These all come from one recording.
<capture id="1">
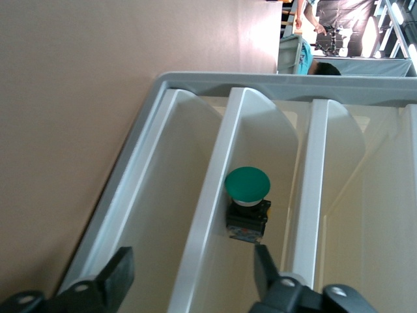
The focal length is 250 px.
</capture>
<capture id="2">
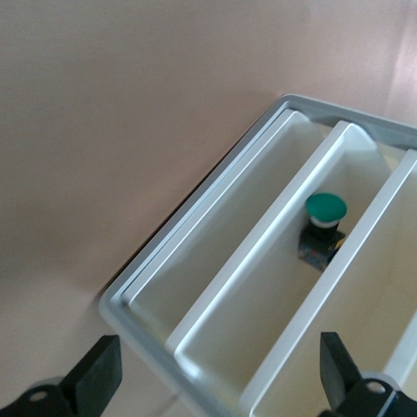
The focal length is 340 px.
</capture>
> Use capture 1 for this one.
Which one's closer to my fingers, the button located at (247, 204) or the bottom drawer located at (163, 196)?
button
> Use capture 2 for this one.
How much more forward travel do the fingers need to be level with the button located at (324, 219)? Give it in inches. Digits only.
6.1
